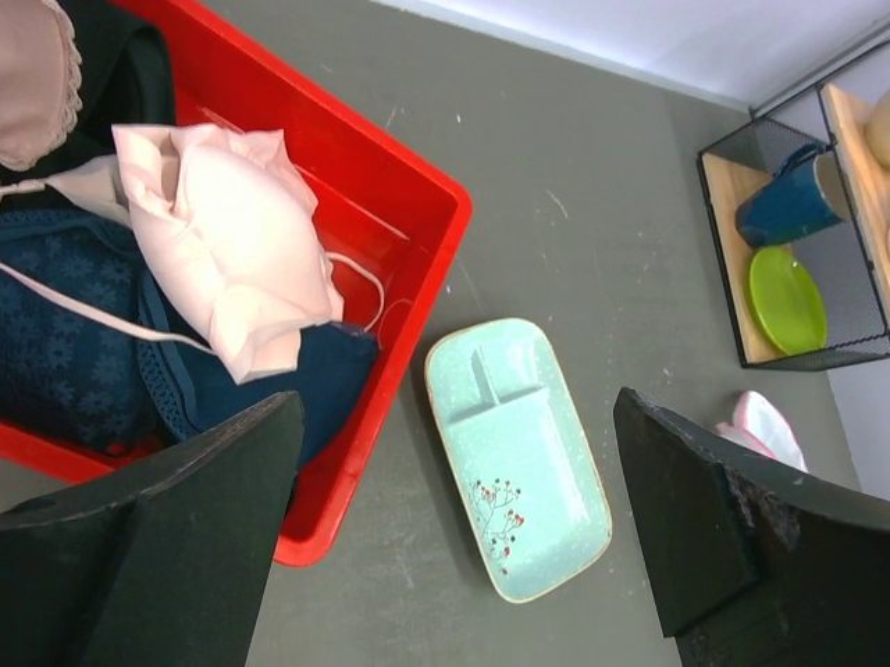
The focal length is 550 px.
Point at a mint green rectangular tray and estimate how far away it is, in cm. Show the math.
Pixel: (515, 441)
Opposite edges: (475, 327), (563, 582)
Apparent span = √((563 − 475)² + (582 − 327)²) = 270 px
True span ≈ 22.0 cm
Depth = focal length × true span ÷ apparent span = 550 × 22.0 ÷ 270 = 44.8 cm
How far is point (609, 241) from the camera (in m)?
0.606
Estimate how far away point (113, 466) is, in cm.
27.3
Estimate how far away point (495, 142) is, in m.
0.562
